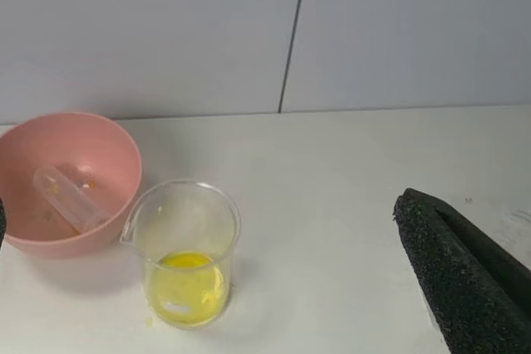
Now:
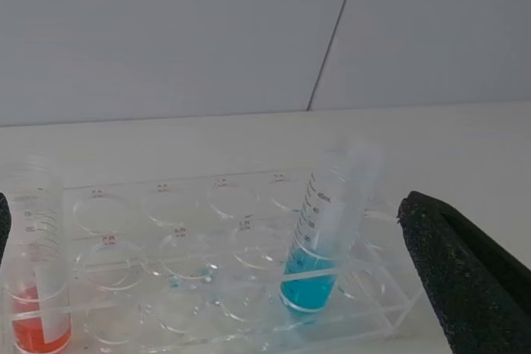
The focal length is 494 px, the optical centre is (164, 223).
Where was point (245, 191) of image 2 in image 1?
out of view
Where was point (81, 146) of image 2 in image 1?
[440, 132]
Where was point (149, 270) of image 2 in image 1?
[521, 248]
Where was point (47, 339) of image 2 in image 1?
hidden
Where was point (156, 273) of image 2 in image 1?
[526, 251]
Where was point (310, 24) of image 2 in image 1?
out of view
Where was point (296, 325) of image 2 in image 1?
out of view
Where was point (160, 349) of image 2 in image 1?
out of view
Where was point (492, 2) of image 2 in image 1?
out of view
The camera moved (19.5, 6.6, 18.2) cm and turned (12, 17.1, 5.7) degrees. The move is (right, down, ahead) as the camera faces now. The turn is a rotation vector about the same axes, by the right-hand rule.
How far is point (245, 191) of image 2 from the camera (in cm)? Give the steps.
Same point in image 1: out of view, so can't triangulate
Depth by eye ≈ 40.2 cm
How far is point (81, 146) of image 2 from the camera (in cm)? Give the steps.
Same point in image 1: (440, 132)
Lens distortion: small
With the camera's turn undone = (440, 132) rotated by (-12, -17.1, -5.7) degrees = (262, 224)
Parallax in x = 262 − 81 = 181 px
Pixels from centre = 262 − 164 = 98 px
Depth = (focal length × move right − pixels from centre × move ahead) / parallax = (494 × 19.5 − 98 × 18.2) / 181 = (9633 − 1783.6) / 181 = 7849.4 / 181 = 43.4 cm
